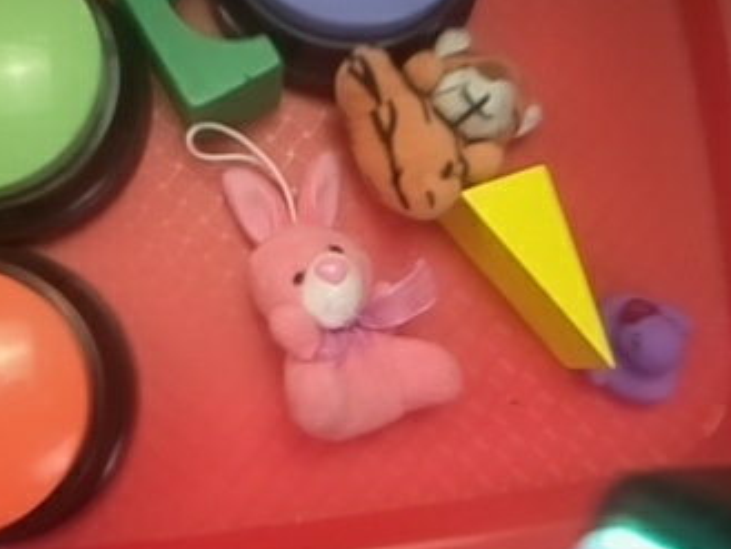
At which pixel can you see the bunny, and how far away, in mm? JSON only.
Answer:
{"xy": [341, 316], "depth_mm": 192}

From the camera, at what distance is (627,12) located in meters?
0.26

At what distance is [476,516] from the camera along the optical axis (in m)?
0.22

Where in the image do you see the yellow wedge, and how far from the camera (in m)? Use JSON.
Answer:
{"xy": [534, 256], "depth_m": 0.207}

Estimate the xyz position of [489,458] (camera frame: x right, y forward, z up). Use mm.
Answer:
(39, 228, -57)

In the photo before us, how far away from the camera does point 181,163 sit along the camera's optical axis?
226 mm

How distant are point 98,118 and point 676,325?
17.5 centimetres

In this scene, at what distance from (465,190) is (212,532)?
0.13 meters

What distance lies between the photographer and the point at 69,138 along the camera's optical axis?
0.19 meters

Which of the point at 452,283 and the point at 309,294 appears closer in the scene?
the point at 309,294

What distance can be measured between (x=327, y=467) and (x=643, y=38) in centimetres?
17.7

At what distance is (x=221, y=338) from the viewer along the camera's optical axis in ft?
0.72

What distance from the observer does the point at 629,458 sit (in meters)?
0.24

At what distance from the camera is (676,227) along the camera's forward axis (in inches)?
9.74

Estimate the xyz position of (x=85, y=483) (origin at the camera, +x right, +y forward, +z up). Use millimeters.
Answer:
(-78, 195, -58)

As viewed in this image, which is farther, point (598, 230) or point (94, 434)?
point (598, 230)

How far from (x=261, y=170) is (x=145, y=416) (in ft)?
0.27

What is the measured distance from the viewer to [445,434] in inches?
8.94
